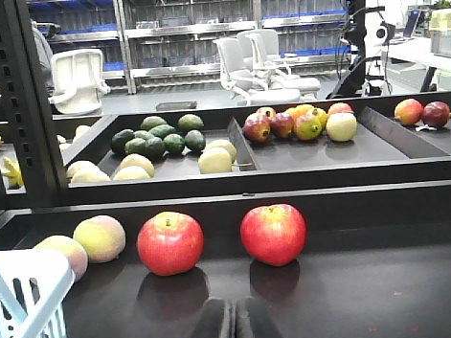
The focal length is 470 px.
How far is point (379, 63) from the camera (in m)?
2.138
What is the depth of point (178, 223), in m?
0.691
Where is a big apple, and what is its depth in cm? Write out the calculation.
Position in the image: (169, 239)
Opposite edges: (137, 243), (203, 243)
Apparent span = 203 - 137 = 66 px
Actual span ≈ 9.6 cm
Distance = focal length × actual span / apparent span = 470 × 9.6 / 66 = 68.4 cm
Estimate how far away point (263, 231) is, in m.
0.678
